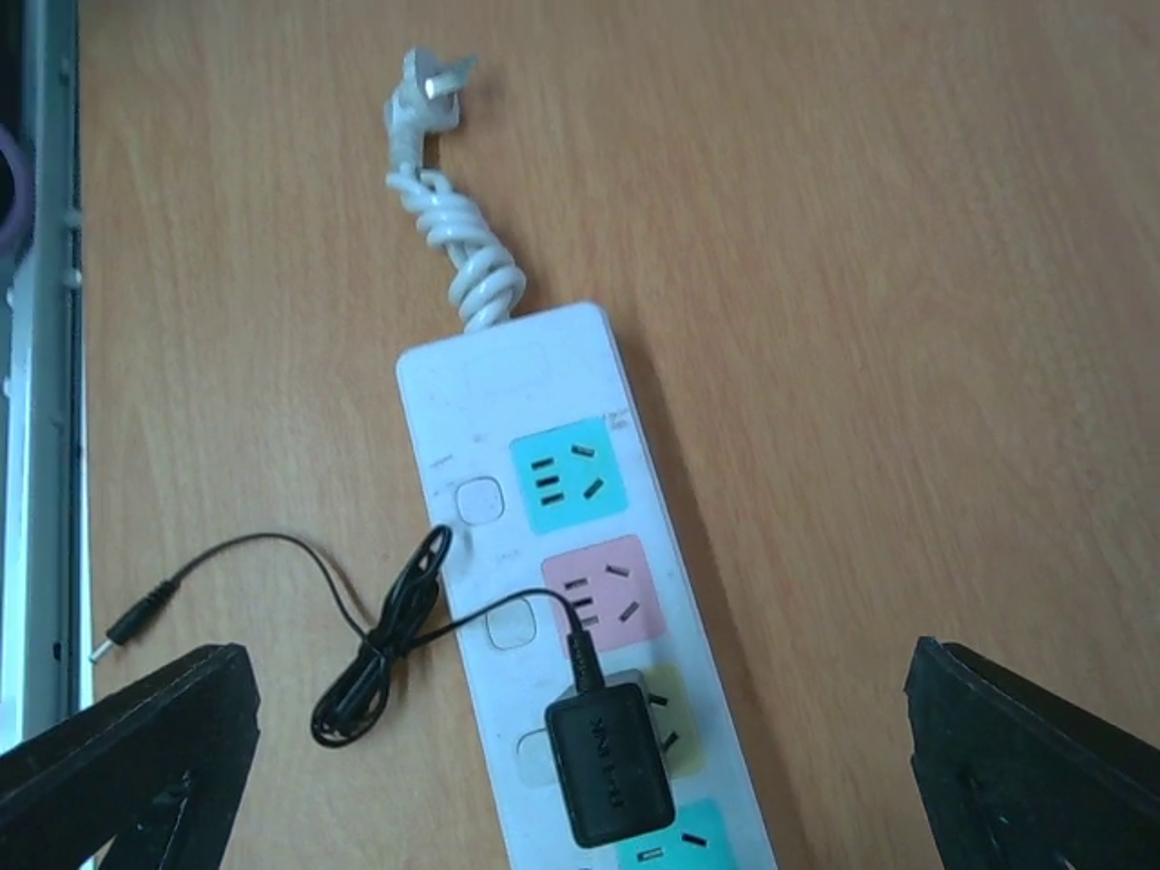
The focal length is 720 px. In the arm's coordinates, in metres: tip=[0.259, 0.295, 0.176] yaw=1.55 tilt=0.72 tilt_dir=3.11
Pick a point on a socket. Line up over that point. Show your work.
Socket: pixel (606, 579)
Spot straight below the gripper: (578, 655)
Error right in the picture ≈ 0.010 m
Error up in the picture ≈ 0.023 m
Picture right, in the arm's axes = (cos(yaw), sin(yaw)) = (cos(1.55), sin(1.55)) = (0.021, 1.000)
Picture up, in the arm's axes = (-sin(yaw), cos(yaw)) = (-1.000, 0.021)
Move = error right × picture right + error up × picture up = 0.010 × (0.021, 1.000) + 0.023 × (-1.000, 0.021) = (-0.023, 0.010) m
New position = tip + move = (0.259, 0.295) + (-0.023, 0.010) = (0.236, 0.305) m
Distance to move = √((-0.023)² + 0.010²) = 0.025 m
Already lined up (within 0.02 m)? 0.025 ≥ 0.02, so no
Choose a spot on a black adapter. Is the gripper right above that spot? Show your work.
Black adapter: pixel (609, 765)
Spot straight below the gripper: (578, 655)
Error right in the picture ≈ 0.008 m
Error up in the picture ≈ -0.026 m
Picture right, in the arm's axes = (cos(yaw), sin(yaw)) = (cos(1.55), sin(1.55)) = (0.021, 1.000)
Picture up, in the arm's axes = (-sin(yaw), cos(yaw)) = (-1.000, 0.021)
Move = error right × picture right + error up × picture up = 0.008 × (0.021, 1.000) + (-0.026) × (-1.000, 0.021) = (0.026, 0.007) m
New position = tip + move = (0.259, 0.295) + (0.026, 0.007) = (0.285, 0.302) m
Distance to move = √(0.026² + 0.007²) = 0.027 m
Lined up (within 0.02 m)? 0.027 ≥ 0.02, so no
